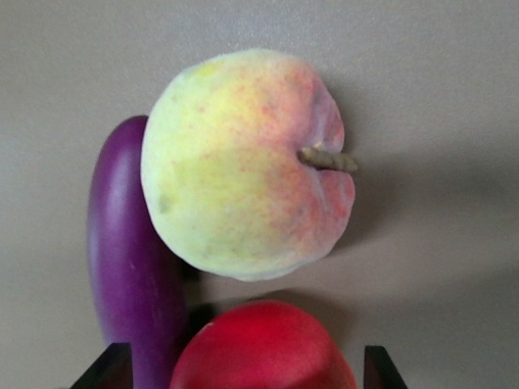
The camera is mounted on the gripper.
Q1. If the pomegranate and the eggplant were packed into a tray keeping their left-to-right order from the photo, which end would the eggplant go in, left or right?
A1. left

Q2. Bucketing x into two bins where bin 0 is the left half, which does the eggplant fall in, column 0 or column 1?
A2. column 0

